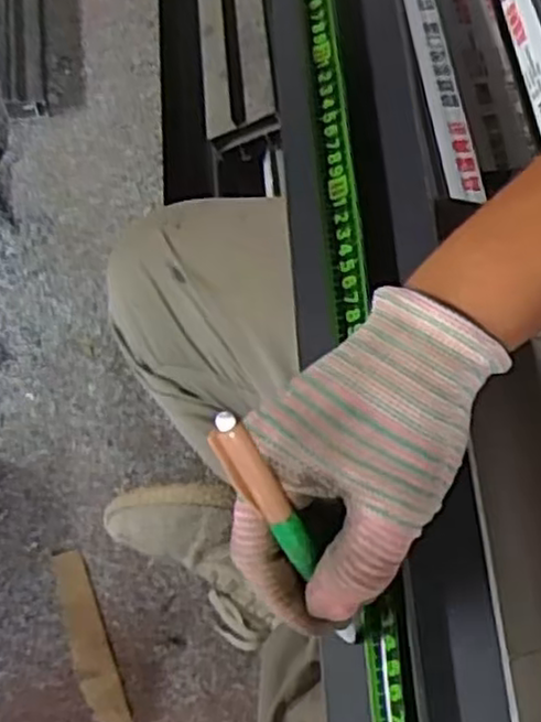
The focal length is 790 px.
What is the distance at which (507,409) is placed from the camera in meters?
0.377

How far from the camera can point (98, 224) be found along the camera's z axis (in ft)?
2.925

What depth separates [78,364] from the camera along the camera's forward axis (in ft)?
2.646

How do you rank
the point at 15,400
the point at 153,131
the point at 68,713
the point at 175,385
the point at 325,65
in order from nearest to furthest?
1. the point at 325,65
2. the point at 175,385
3. the point at 68,713
4. the point at 15,400
5. the point at 153,131

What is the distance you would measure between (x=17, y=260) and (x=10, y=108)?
0.220 metres

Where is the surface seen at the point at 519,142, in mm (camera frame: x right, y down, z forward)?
(239, -209, 755)

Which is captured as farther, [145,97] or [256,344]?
[145,97]

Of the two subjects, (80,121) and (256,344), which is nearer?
(256,344)

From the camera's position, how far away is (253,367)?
0.485m

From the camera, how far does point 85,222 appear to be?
895mm

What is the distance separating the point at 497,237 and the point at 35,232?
685 mm

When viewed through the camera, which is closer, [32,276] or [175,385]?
[175,385]

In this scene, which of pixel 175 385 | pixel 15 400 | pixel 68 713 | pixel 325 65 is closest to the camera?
pixel 325 65

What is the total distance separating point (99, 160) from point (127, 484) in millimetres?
397

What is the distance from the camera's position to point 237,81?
0.850 metres

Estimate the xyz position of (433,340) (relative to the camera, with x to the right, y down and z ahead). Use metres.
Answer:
(0.063, -0.008, 0.302)

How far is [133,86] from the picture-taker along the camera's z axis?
39.14 inches

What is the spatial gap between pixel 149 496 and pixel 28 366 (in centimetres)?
25.9

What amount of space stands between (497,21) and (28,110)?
0.553 m

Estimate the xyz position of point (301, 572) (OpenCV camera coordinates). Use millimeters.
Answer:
(12, 84, 312)

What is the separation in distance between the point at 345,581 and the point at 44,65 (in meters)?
0.905

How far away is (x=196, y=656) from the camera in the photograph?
2.160 feet

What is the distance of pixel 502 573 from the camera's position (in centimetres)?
36.6
